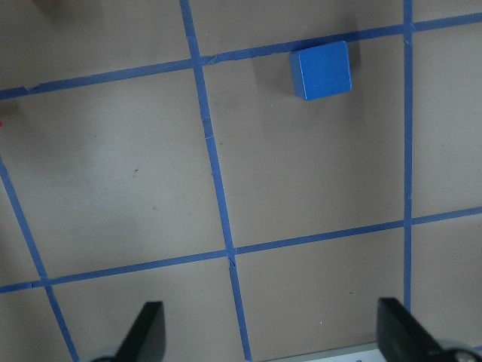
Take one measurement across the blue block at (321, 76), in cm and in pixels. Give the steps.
True span ≈ 4.8 cm
Edge pixels: (316, 47), (326, 96)
Span in pixels = √((326 - 316)² + (96 - 47)²) = 50 px
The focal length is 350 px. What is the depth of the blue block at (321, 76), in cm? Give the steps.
Depth = focal length × true span / span in pixels = 350 × 4.8 / 50 = 33.6 cm
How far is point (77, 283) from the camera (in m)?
0.463
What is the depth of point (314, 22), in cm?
38.1
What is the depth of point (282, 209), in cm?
44.9
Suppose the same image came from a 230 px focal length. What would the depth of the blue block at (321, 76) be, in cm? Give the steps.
Depth = focal length × true span / span in pixels = 230 × 4.8 / 50 = 22.1 cm
